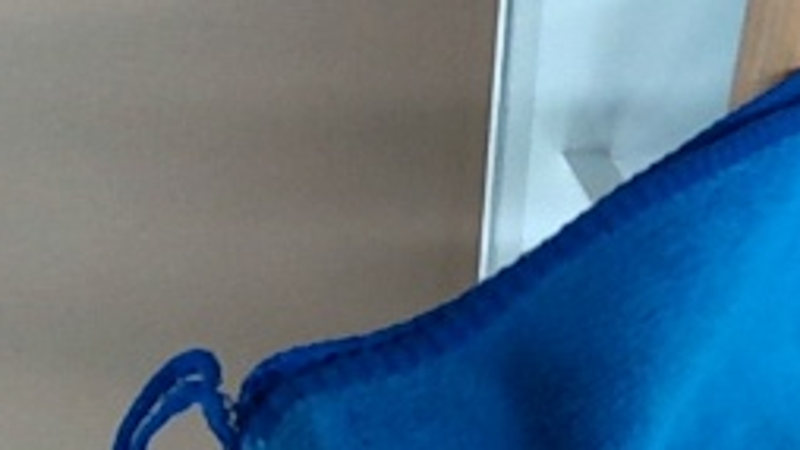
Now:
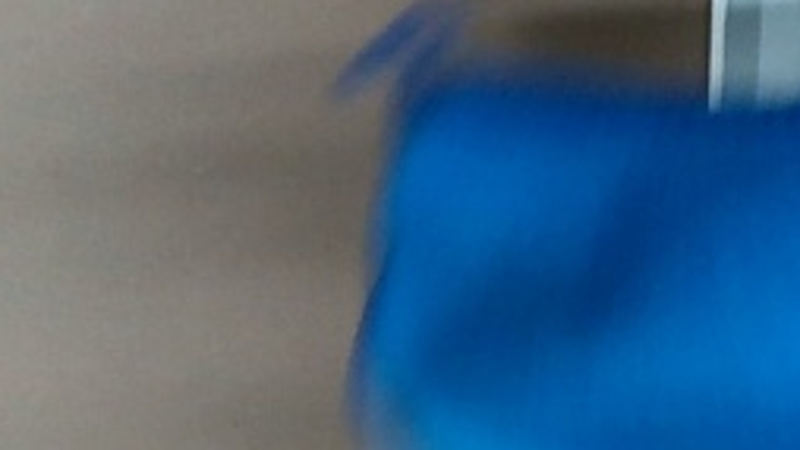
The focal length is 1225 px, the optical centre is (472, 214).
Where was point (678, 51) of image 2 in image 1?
[470, 22]
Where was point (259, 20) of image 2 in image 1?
out of view
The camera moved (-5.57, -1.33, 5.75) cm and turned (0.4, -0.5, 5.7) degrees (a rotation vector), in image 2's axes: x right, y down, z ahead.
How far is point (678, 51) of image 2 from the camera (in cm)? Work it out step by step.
Same point in image 1: (470, 22)
Lens distortion: small
Corrected for the turn = (470, 22) rotated by (-0.4, 0.5, -5.7) degrees = (462, 31)
Disparity in x = 462 - 678 = -216 px
Pixels from centre = 462 - 472 = -10 px
Depth = (focal length * move right - pixels from centre * move ahead) / disparity = (1225 * (-5.57) - (-10) * 5.75) / (-216) = (-6823.25 - (-57.5)) / (-216) = -6765.75 / (-216) = 31.3 cm
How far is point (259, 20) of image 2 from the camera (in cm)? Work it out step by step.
Same point in image 1: out of view, so can't triangulate
Estimated depth: about 29.8 cm
